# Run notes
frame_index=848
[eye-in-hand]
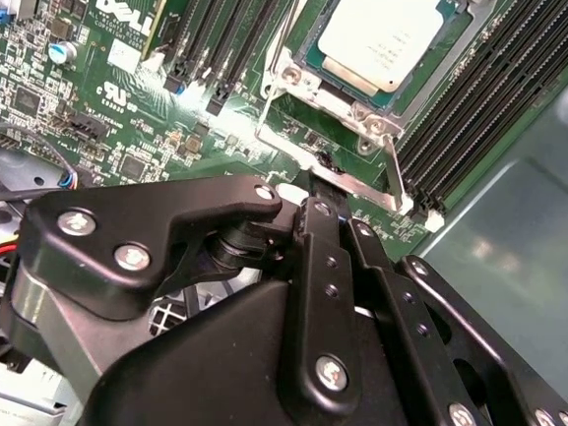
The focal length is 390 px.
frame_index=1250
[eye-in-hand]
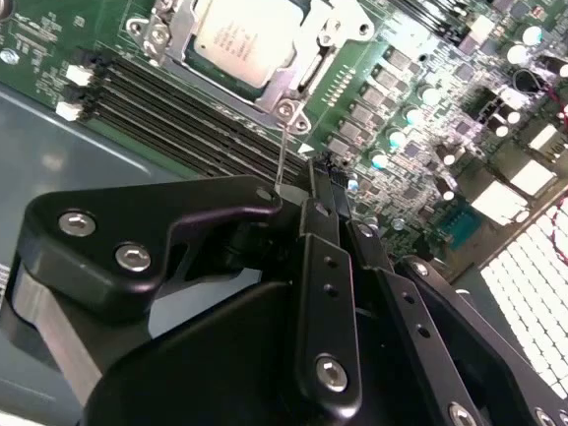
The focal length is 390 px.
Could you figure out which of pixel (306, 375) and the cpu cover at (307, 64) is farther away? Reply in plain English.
The farther one is the cpu cover at (307, 64).
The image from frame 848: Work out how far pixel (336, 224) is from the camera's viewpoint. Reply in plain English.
Close to 12.2 cm.
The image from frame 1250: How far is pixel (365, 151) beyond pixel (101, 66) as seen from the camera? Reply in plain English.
Close to 2.8 cm.
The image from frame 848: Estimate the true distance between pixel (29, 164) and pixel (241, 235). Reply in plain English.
I get 18.1 cm.
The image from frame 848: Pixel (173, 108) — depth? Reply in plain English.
19.2 cm or so.
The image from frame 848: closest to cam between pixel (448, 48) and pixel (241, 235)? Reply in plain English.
Pixel (241, 235) is nearer the lens.
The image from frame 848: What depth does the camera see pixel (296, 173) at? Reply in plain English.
About 20.8 cm from the camera.
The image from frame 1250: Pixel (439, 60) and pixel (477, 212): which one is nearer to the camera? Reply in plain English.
It looks like pixel (439, 60) is nearer.
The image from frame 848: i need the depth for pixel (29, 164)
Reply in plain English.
22.5 cm.
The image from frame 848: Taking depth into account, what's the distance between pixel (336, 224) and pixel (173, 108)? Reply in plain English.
11.4 cm or so.
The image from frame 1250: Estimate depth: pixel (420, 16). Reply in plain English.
Somewhere near 17.4 cm.
